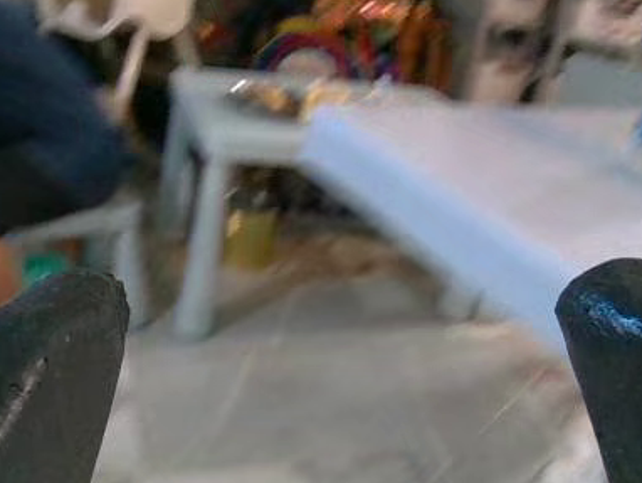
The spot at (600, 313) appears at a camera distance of 9.1 cm.
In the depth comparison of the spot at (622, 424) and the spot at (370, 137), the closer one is the spot at (622, 424).
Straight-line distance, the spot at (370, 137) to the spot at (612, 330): 40.0 cm.
